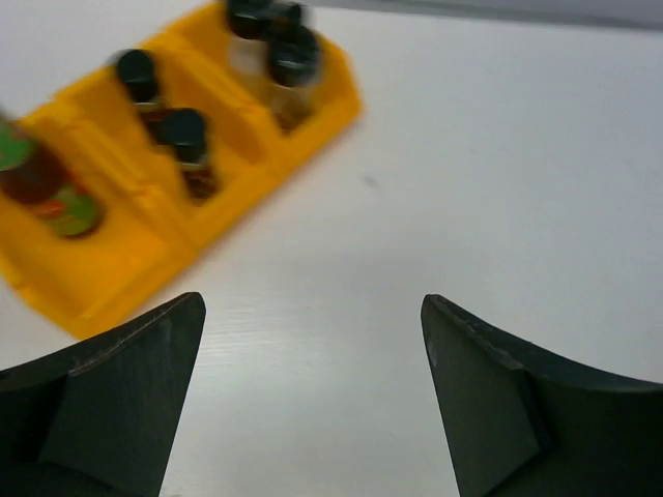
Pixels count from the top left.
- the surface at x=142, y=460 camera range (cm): 10.2
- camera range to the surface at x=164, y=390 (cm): 11.5
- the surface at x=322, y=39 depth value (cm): 41.0
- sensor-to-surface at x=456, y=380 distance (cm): 11.1
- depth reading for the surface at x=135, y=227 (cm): 39.6
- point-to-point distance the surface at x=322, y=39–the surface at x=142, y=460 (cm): 41.4
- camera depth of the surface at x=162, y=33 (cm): 39.0
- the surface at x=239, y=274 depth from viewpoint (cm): 40.1
